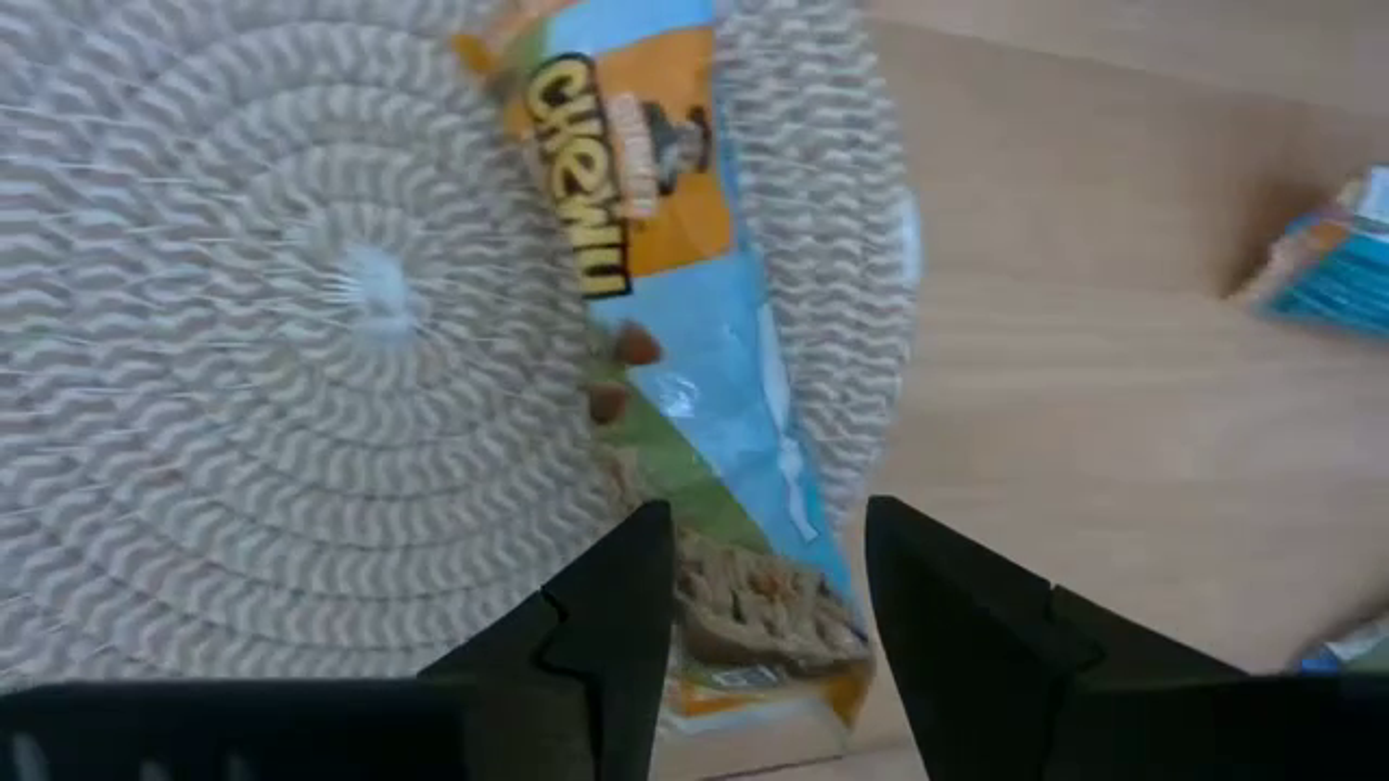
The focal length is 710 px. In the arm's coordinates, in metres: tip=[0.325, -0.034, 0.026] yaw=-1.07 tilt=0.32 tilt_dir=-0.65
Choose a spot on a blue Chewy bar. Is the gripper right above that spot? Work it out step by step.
Blue Chewy bar: pixel (682, 367)
Where the gripper would land: (758, 513)
Offset right in the picture ≈ -0.011 m
Offset up in the picture ≈ 0.023 m
Picture right, in the arm's axes = (cos(yaw), sin(yaw)) = (cos(-1.07), sin(-1.07)) = (0.480, -0.877)
Picture up, in the arm's axes = (-sin(yaw), cos(yaw)) = (0.877, 0.480)
Move = offset right * picture right + offset up * picture up = -0.011 * (0.480, -0.877) + 0.023 * (0.877, 0.480) = (0.015, 0.021) m
New position = tip + move = (0.325, -0.034) + (0.015, 0.021) = (0.340, -0.013) m
Distance to move = sqrt(0.015^2 + 0.021^2) = 0.026 m
Lined up (within 0.02 m)? 0.026 >= 0.02, so no
